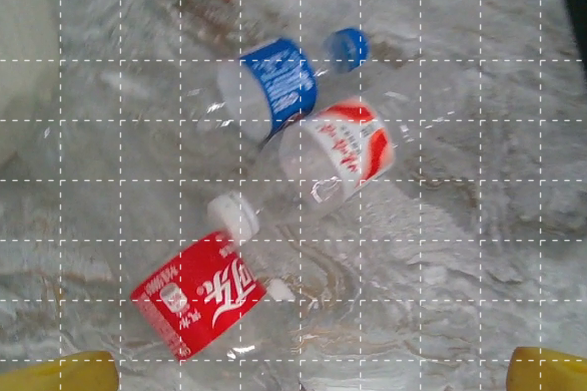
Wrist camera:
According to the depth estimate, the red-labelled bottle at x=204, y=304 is 19.5 cm from the camera.
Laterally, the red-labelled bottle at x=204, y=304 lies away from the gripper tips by 5.2 cm left.
